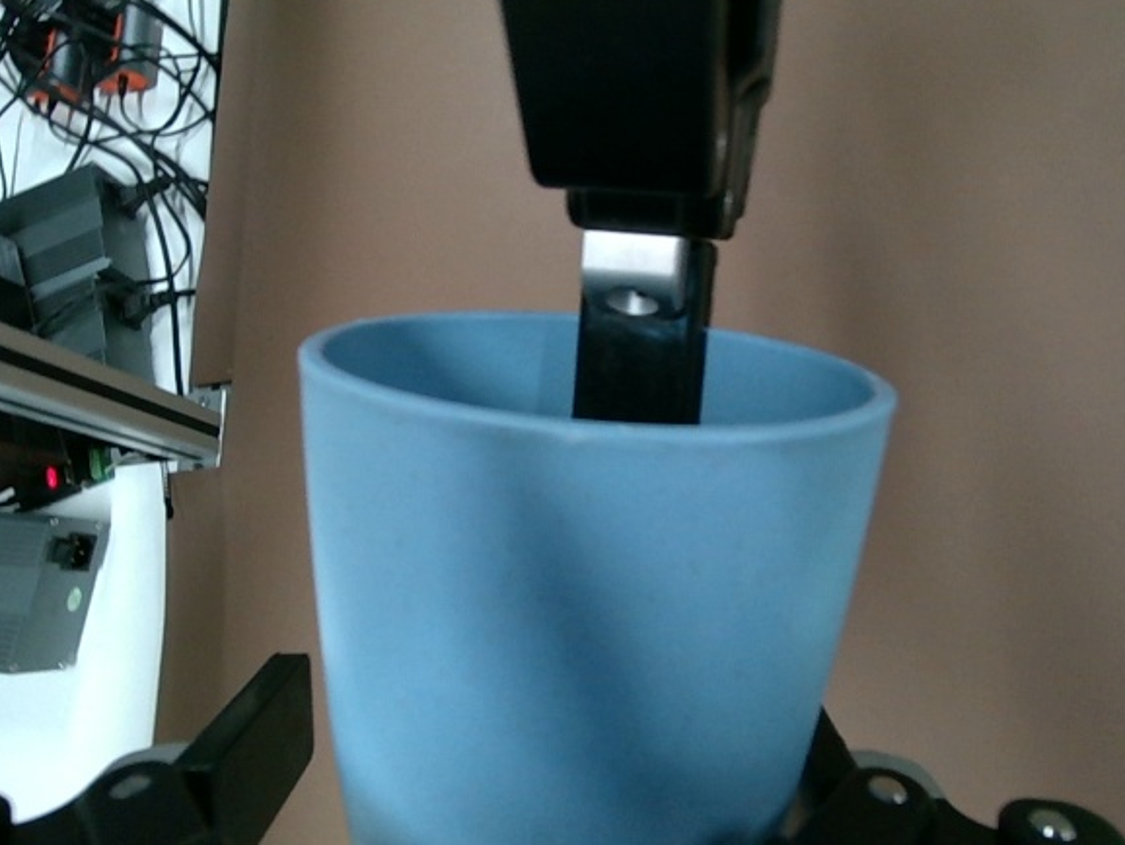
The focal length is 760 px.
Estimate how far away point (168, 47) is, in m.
0.80
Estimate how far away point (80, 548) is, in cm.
63.5
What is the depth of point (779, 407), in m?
0.14
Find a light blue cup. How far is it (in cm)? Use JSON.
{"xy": [580, 616], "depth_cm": 9.0}
